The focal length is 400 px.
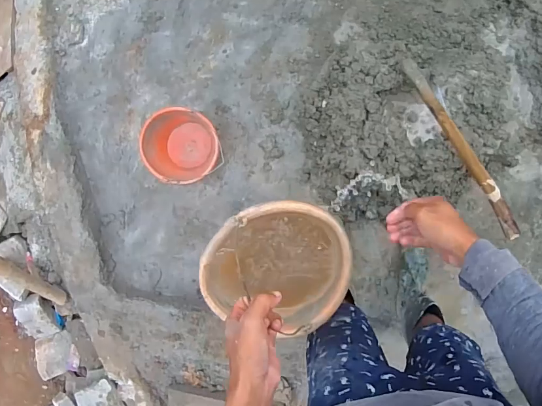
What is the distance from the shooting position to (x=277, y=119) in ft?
4.419

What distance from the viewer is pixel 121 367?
4.784ft

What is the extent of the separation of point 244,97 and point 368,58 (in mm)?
428

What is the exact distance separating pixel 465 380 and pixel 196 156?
3.664 feet

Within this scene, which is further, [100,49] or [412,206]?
[100,49]

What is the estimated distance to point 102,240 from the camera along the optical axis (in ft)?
4.731

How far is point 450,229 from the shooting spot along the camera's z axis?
0.466m

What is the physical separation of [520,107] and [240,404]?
1330 millimetres

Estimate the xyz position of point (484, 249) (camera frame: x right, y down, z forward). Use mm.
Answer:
(253, 51, 429)

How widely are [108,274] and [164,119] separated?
593 mm

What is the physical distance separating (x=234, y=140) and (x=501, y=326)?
1110 mm

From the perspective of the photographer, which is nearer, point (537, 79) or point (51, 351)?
point (537, 79)

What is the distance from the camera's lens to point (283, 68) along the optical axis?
132.7 cm

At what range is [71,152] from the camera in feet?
4.395

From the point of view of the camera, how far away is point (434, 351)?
69.9 centimetres

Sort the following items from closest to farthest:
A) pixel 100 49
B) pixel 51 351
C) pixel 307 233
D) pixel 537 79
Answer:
pixel 307 233 → pixel 537 79 → pixel 100 49 → pixel 51 351

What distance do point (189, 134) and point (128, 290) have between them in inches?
24.02

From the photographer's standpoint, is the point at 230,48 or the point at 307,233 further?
the point at 230,48

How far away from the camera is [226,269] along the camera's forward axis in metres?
0.740

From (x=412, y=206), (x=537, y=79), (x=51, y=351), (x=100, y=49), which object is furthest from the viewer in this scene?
(x=51, y=351)

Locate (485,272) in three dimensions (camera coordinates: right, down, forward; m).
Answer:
(0.250, 0.078, 0.419)

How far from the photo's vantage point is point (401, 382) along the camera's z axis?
1.889 ft

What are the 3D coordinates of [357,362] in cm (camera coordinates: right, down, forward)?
(14.0, 26.6, 62.5)
